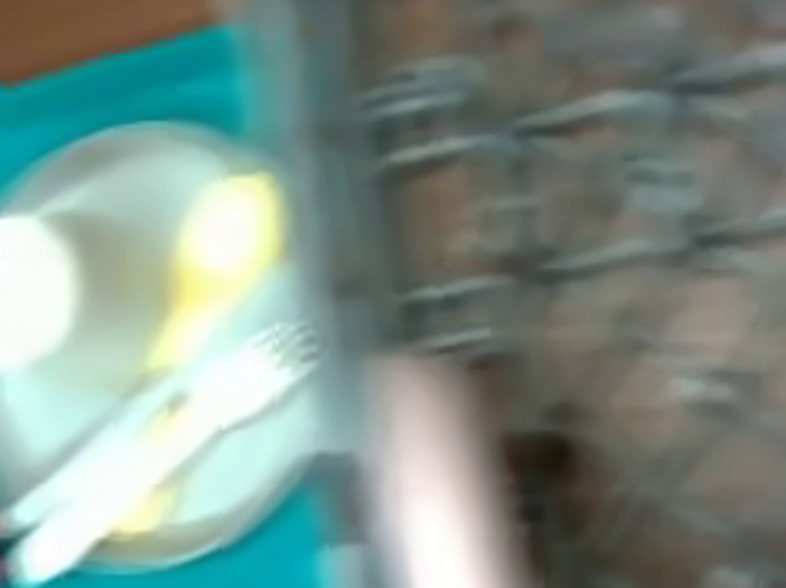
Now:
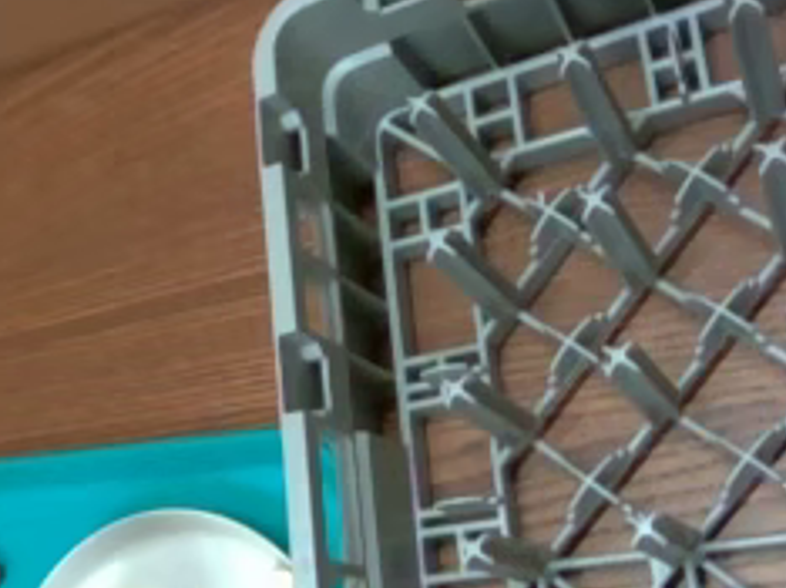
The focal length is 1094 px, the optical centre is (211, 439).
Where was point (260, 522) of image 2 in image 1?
[218, 121]
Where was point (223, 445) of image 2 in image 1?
[170, 54]
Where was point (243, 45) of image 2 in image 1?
out of view
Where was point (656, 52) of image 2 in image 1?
out of view
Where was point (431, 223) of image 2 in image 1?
out of view
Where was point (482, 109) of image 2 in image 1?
out of view
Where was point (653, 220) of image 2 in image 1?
out of view
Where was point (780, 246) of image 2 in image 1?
out of view
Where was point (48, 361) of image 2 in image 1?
out of view
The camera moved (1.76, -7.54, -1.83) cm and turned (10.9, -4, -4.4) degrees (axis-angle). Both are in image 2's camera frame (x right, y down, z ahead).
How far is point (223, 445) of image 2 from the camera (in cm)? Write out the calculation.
Match in image 1: (170, 54)
Lens distortion: small
Without the rotation = (170, 54) rotated by (-10.9, 4, 4.4) degrees = (267, 276)
Shift in y = 276 - 445 = -169 px
Pixels from centre = 276 - 439 = -163 px
Depth = (focal length × move down - pixels from centre × move ahead) / shift = (1094 × (-7.54) - (-163) × (-1.83)) / (-169) = (-8248.76 - 298.29) / (-169) = -8547.05 / (-169) = 50.6 cm
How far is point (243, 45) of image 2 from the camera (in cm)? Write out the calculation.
Match in image 1: out of view, so can't triangulate
Depth by eye ≈ 55.0 cm
